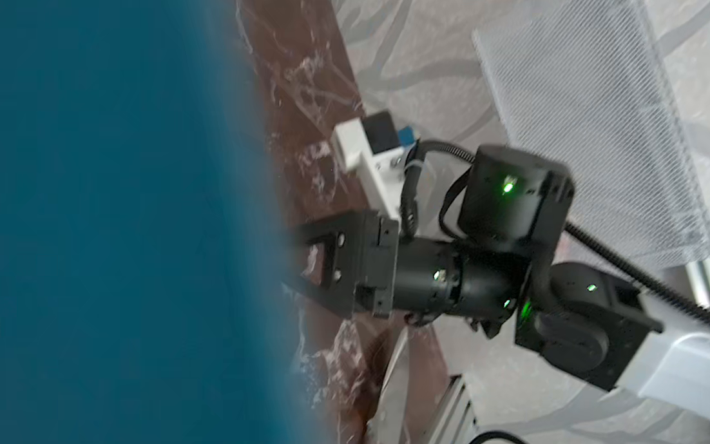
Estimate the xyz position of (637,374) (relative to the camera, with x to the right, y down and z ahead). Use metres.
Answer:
(0.194, 0.099, 0.298)

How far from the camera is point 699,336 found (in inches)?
11.47

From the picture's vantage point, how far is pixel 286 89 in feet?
1.695

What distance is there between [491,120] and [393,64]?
186 mm

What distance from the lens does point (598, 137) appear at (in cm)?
61.8

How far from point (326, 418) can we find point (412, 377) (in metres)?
0.217

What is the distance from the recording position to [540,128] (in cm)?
65.3

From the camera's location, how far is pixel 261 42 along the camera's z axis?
50.0 cm

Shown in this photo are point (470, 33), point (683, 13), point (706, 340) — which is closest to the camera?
point (706, 340)

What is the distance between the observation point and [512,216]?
0.308 meters

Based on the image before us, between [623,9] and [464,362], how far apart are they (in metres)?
0.530

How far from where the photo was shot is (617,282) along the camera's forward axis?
1.066 feet

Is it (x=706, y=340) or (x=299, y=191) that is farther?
(x=299, y=191)

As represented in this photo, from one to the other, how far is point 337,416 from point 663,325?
0.282m

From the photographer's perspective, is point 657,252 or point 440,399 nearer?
point 657,252

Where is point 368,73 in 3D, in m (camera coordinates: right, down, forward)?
(0.022, -0.238, 0.765)

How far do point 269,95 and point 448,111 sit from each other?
1.111ft

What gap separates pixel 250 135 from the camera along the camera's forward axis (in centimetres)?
43.2

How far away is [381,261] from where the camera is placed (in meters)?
0.284

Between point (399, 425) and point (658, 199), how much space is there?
0.437 meters

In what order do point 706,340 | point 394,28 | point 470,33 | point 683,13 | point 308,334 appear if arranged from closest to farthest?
1. point 706,340
2. point 308,334
3. point 683,13
4. point 470,33
5. point 394,28

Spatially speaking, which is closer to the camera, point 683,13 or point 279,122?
point 279,122

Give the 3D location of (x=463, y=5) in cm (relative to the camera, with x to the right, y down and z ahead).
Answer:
(16.5, -30.8, 68.9)
